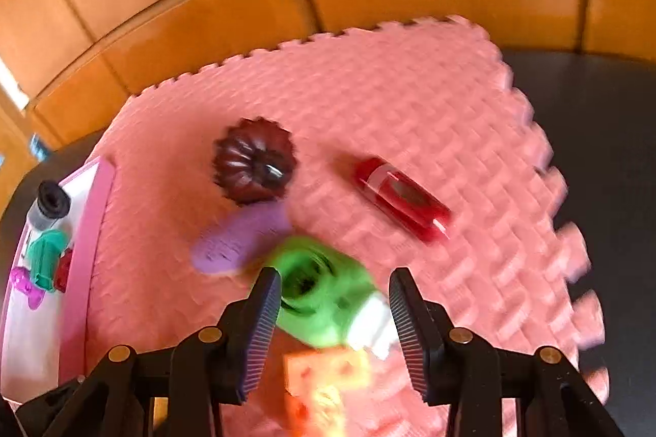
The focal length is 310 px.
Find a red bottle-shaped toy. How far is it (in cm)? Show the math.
Pixel: (382, 184)
Edges: (390, 216), (416, 183)
Span in pixels = sqrt((416 - 390)^2 + (216 - 183)^2) = 42 px
Actual span ≈ 2.5 cm
Depth = focal length * actual span / span in pixels = 310 * 2.5 / 42 = 18.5 cm
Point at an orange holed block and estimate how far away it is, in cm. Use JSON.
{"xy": [317, 377], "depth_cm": 12.9}
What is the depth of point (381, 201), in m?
0.19
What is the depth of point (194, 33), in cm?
38.8
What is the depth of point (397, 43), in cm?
32.4
